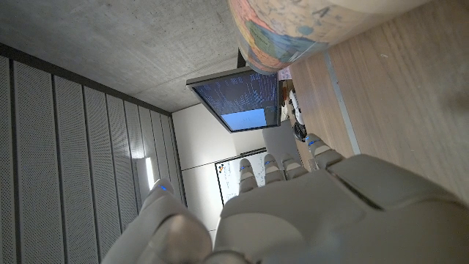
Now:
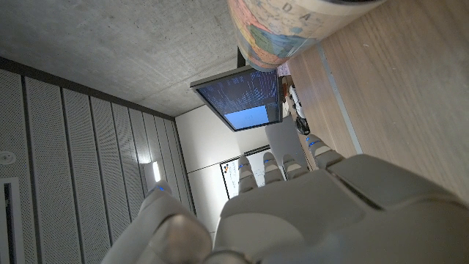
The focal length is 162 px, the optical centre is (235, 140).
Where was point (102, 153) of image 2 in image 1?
[93, 146]
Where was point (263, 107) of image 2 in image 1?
[261, 110]
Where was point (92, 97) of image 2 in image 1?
[86, 87]
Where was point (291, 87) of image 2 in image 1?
[291, 92]
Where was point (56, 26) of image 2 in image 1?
[49, 9]
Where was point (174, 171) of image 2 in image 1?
[168, 169]
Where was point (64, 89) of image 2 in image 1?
[56, 77]
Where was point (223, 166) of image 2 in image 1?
[218, 165]
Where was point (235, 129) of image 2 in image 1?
[232, 130]
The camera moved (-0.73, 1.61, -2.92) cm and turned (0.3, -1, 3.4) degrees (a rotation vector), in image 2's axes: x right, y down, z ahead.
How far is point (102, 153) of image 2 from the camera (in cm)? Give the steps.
Match in image 1: (93, 146)
Lens distortion: small
With the camera's turn undone = (93, 146) rotated by (-0.3, 1, -3.4) degrees = (98, 155)
Parallax in x = 98 − 102 = -4 px, too small to triangulate
Depth ≈ 146.9 cm
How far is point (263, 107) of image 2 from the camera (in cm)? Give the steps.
Match in image 1: (261, 110)
Lens distortion: small
With the camera's turn undone = (261, 110) rotated by (-0.3, 1, -3.4) degrees = (262, 109)
Parallax in y = 109 − 107 = 2 px, too small to triangulate
Depth ≈ 93.6 cm
